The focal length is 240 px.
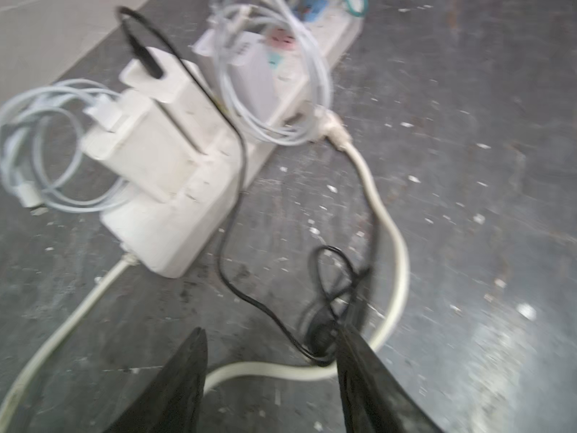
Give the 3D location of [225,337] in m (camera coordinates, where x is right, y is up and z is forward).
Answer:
(-0.045, -0.078, 0.169)

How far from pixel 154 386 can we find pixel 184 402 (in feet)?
0.057

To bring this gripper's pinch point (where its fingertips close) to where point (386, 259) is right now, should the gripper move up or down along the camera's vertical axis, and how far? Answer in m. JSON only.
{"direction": "up", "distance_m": 0.019}

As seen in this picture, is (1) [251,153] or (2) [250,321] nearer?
(2) [250,321]

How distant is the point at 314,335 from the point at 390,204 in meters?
0.105

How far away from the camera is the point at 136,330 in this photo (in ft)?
0.581

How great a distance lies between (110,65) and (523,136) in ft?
1.541

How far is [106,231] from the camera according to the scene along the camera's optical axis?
213 millimetres

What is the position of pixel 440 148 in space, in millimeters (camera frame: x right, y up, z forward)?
(122, 52, 203)

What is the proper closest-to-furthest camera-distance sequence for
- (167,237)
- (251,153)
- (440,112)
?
(167,237) < (251,153) < (440,112)

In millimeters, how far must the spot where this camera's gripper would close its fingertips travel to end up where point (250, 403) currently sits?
85

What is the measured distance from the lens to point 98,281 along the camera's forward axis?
0.195m

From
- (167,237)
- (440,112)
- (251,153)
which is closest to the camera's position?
(167,237)

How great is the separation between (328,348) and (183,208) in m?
0.136

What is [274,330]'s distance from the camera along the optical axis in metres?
0.167

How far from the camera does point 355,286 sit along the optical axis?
6.73 inches

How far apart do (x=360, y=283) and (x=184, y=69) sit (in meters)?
0.174

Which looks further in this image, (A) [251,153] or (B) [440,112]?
(B) [440,112]

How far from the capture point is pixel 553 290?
0.158 meters

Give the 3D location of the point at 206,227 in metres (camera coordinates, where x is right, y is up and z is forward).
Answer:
(-0.064, -0.007, 0.185)

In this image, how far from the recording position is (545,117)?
0.663 ft

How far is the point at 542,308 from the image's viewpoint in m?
0.156

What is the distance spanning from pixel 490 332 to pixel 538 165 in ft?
0.400

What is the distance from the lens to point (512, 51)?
231 millimetres

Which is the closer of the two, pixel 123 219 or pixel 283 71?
pixel 123 219

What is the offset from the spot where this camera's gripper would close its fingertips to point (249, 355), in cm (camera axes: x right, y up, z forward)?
(-2.0, -4.0, 6.6)

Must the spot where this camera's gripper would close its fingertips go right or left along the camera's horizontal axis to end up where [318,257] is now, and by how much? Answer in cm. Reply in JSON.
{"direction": "right", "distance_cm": 2.9}
